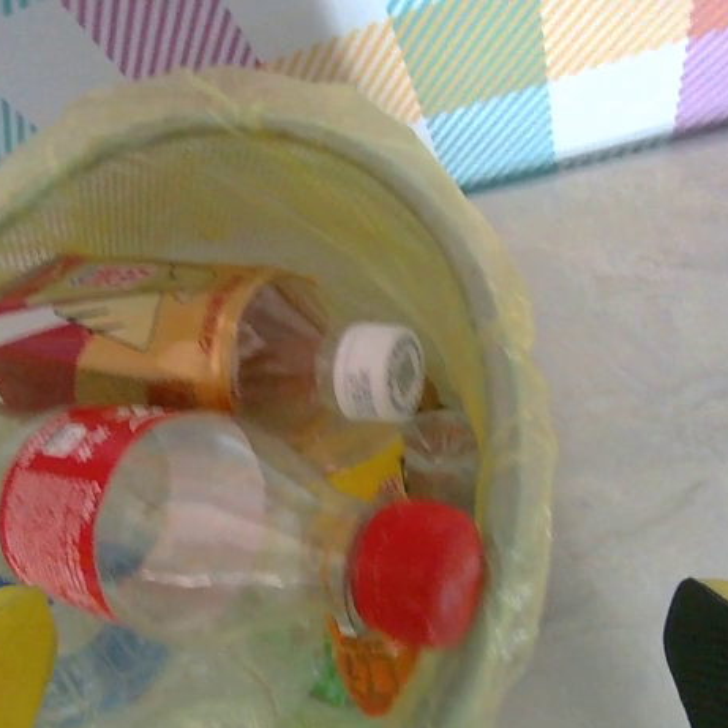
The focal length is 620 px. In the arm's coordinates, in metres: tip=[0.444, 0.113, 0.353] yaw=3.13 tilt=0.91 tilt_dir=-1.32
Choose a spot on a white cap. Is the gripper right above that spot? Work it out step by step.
White cap: at (379, 373)
Spot straight below the gripper: (418, 623)
Error right in the image ≈ -0.013 m
Error up in the image ≈ 0.066 m
Image right, in the arm's axes = (cos(yaw), sin(yaw)) = (cos(3.13), sin(3.13)) = (-1.000, 0.012)
Image up, in the arm's axes = (-sin(yaw), cos(yaw)) = (-0.012, -1.000)
Move = error right × image right + error up × image up = -0.013 × (-1.000, 0.012) + 0.066 × (-0.012, -1.000) = (0.012, -0.066) m
Goal = tip + move = (0.444, 0.113) + (0.012, -0.066) = (0.456, 0.047) m
Distance to move = √(0.012² + (-0.066)²) = 0.067 m
Lined up (within 0.02 m)? 0.067 ≥ 0.02, so no
